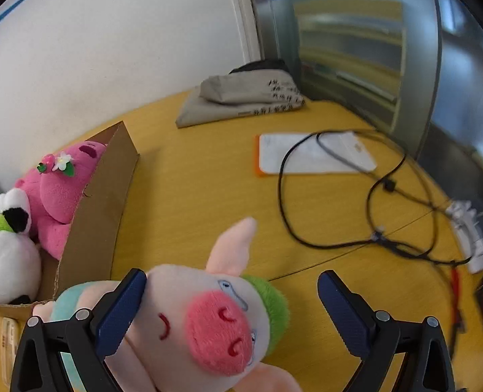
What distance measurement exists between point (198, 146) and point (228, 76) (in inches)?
10.80

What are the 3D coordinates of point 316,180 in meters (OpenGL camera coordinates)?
(0.100, 0.022, -0.264)

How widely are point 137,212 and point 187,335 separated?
239 mm

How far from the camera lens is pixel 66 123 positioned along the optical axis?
0.642m

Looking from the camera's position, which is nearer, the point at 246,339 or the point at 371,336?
the point at 371,336

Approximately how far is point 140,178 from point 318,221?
297 millimetres

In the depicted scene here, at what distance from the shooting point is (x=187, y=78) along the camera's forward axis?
70.7 centimetres

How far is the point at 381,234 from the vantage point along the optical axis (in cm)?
18.5

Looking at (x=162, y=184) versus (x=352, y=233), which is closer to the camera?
(x=352, y=233)

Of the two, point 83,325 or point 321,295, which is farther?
point 321,295

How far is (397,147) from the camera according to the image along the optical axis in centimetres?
29.8

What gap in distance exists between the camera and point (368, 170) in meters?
0.259

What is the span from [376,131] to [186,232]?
0.402 metres

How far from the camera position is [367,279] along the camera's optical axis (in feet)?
0.530

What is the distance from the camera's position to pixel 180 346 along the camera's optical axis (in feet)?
0.246

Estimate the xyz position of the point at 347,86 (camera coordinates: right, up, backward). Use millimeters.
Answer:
(267, 278, -415)

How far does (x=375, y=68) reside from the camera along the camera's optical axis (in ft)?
0.984
